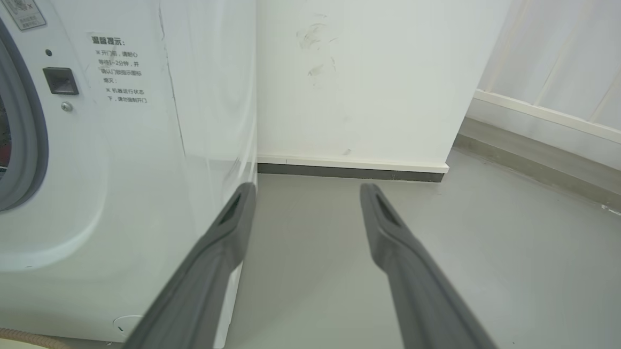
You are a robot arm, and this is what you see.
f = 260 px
Query: Can you tell how far point column 479, row 93 is from the camera? Tell me briefly.
Result: Depth: 53 inches.
Query: How long would a straight line from point column 106, row 46 to point column 524, row 140 be? Tell me briefly.
Result: That's roughly 67 inches.
Query: What is the distance between point column 479, row 93 and point column 206, row 111, measured point to point? Tell me briefly.
Result: Around 58 inches.
Query: point column 206, row 111 or point column 524, row 140 nearer to camera
Tell me briefly.
Result: Looks like point column 206, row 111.
